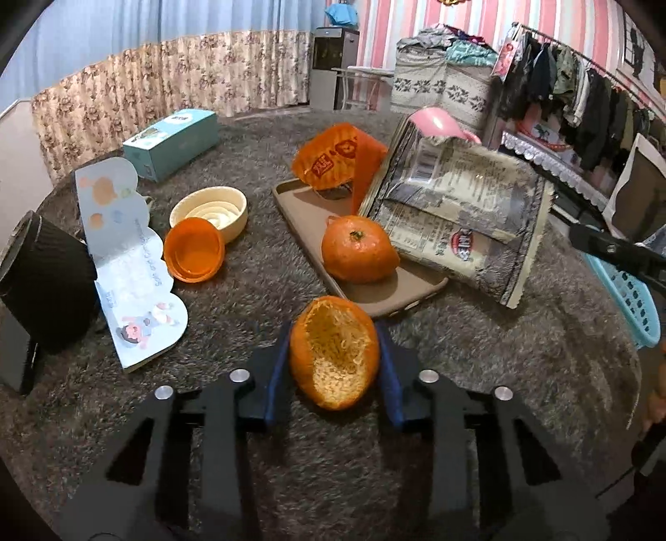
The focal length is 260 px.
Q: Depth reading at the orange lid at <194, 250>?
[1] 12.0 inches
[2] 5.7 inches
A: [2] 5.7 inches
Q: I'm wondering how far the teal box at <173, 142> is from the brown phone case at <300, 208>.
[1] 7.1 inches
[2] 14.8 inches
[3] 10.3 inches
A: [1] 7.1 inches
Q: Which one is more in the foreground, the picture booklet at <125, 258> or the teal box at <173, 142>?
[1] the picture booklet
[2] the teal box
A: [1] the picture booklet
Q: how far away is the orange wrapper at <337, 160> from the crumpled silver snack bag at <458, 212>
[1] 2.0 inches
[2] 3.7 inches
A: [2] 3.7 inches
